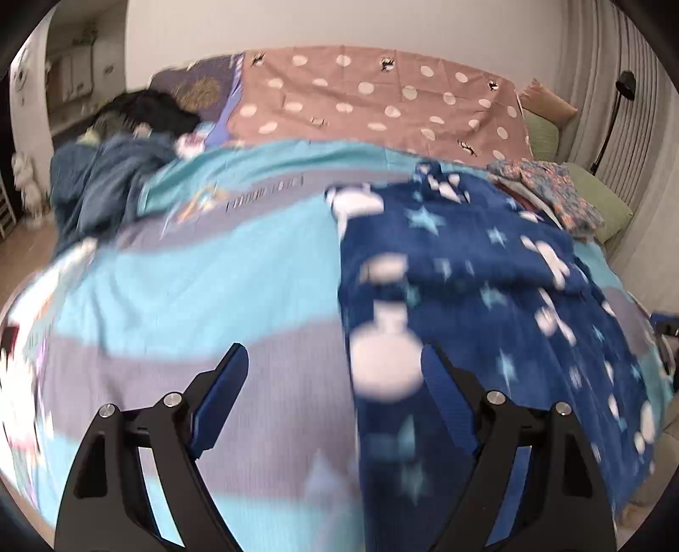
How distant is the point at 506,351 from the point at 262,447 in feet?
0.81

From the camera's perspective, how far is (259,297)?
31.7 centimetres

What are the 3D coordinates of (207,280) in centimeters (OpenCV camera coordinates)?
(-20.1, 0.5, 37.3)

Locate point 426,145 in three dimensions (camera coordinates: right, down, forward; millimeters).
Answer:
(313, -459, 791)

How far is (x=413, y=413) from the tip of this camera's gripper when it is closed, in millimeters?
93

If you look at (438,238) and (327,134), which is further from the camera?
(327,134)

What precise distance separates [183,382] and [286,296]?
17.1 centimetres

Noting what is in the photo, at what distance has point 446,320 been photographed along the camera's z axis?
0.764ft

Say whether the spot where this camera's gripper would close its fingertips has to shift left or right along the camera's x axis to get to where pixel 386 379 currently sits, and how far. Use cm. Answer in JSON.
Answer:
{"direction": "right", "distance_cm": 3.8}

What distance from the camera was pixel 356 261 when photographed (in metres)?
0.24

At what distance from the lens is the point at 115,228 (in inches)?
18.69

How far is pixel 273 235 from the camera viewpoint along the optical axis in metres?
0.40

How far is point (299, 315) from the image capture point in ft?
0.90

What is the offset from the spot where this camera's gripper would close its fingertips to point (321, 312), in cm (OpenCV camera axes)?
(-1.5, 0.0, 13.2)

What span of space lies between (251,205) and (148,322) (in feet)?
0.96

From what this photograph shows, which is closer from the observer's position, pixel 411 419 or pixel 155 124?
pixel 411 419

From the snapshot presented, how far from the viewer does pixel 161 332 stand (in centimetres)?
31.3

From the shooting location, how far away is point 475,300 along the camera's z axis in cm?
24.6

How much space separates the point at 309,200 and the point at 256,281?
0.18 metres

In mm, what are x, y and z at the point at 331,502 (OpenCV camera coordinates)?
(-4, 168, 141)

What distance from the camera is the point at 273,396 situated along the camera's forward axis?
22.3 centimetres

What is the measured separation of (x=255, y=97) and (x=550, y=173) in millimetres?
1080

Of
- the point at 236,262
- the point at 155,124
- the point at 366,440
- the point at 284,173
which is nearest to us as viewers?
the point at 366,440

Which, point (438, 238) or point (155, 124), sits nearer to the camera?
point (438, 238)

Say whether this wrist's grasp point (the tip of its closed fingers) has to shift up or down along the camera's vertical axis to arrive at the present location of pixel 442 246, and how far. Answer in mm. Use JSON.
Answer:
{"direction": "up", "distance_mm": 66}

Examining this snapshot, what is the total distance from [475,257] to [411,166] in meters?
0.60

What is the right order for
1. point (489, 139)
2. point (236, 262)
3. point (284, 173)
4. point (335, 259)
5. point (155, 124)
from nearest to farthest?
point (335, 259) < point (236, 262) < point (284, 173) < point (155, 124) < point (489, 139)
